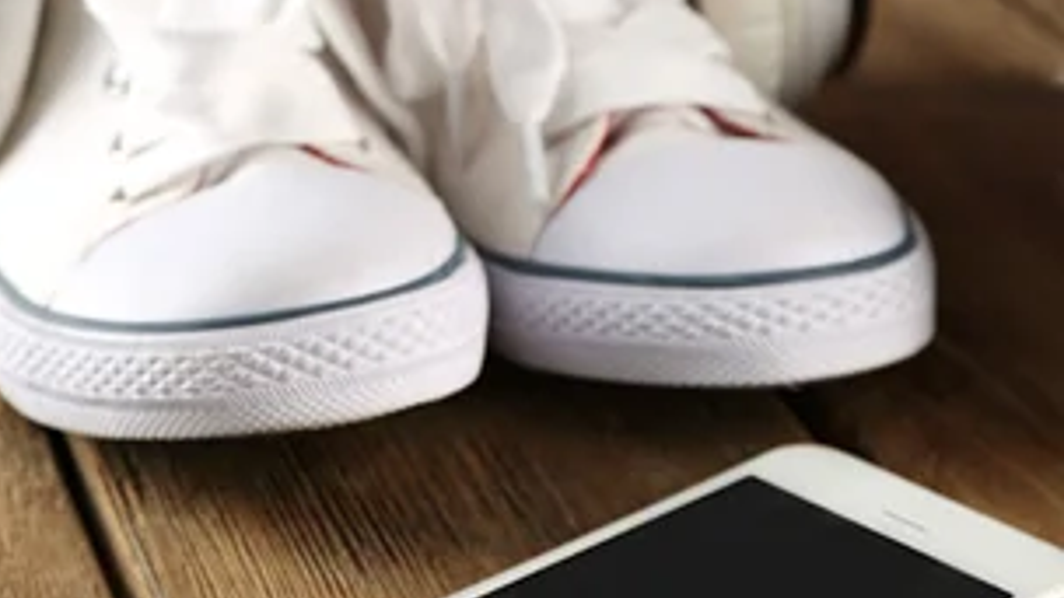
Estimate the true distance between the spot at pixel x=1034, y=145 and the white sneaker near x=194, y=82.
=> 19.2 centimeters
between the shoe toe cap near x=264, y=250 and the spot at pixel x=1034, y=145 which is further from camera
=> the spot at pixel x=1034, y=145
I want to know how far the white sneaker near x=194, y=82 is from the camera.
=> 67.2 centimeters
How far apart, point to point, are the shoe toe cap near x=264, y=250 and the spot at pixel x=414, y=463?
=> 4.4 centimeters
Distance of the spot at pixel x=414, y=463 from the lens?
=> 65.2 centimeters
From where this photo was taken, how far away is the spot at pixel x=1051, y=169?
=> 77.2 centimeters
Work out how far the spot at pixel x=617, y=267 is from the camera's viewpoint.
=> 66.3 centimeters
